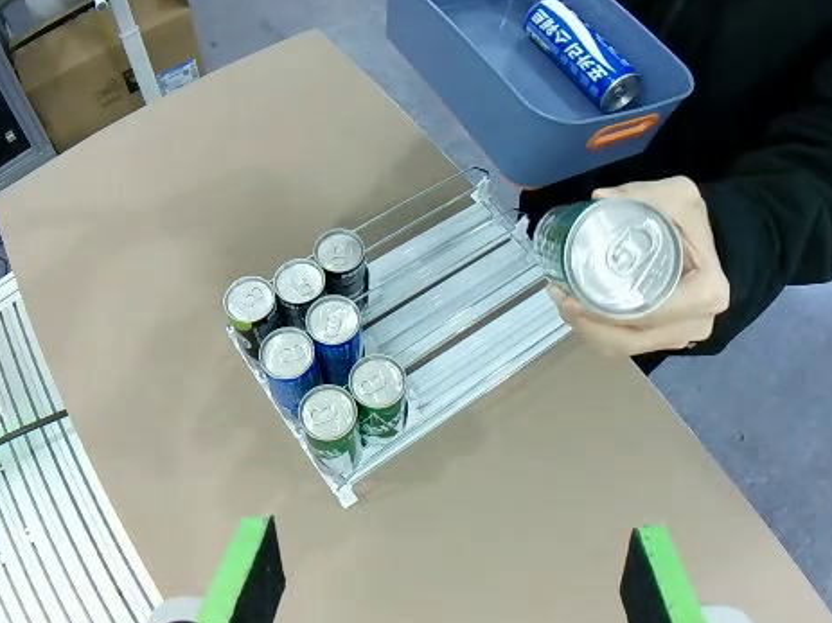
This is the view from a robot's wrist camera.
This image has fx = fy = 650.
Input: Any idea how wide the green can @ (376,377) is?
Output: 41 millimetres
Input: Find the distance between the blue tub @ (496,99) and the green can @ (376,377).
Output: 264 millimetres
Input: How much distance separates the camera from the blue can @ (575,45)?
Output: 580 millimetres
